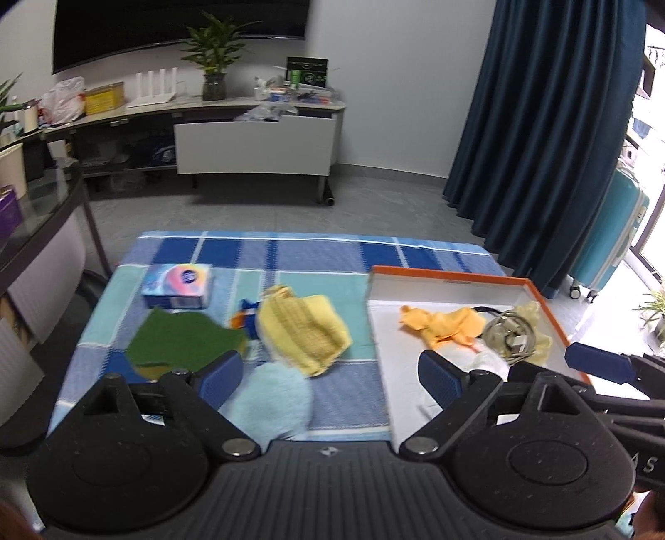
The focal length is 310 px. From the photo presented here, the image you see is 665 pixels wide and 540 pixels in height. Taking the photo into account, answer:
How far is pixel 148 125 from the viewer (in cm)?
103.8

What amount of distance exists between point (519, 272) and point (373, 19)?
1.358 metres

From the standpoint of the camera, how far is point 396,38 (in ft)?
3.786

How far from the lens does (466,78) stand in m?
1.296

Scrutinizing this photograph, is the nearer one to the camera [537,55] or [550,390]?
[550,390]

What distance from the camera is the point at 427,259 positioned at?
451 mm

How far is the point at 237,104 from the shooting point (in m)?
1.018

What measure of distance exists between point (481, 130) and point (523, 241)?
621mm

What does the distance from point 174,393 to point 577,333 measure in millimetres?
1370

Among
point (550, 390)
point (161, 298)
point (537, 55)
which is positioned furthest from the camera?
point (537, 55)

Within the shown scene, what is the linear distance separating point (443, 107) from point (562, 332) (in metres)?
1.552

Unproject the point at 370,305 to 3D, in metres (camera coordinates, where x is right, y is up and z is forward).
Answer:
(0.043, -0.026, 0.354)

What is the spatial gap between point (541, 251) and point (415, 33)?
3.950 ft

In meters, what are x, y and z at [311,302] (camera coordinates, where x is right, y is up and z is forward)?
(-0.019, -0.017, 0.271)

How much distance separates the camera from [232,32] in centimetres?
91.3

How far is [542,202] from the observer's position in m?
0.982

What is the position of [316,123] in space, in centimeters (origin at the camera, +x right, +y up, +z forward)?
(-5.9, 58.1, 102.2)

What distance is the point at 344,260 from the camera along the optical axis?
0.421 meters

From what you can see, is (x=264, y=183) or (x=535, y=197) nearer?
(x=535, y=197)

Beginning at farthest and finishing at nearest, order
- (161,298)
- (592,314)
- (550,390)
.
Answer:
(592,314), (161,298), (550,390)

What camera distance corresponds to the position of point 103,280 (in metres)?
0.795

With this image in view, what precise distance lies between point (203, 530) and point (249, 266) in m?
0.368

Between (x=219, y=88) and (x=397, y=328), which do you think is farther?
(x=219, y=88)
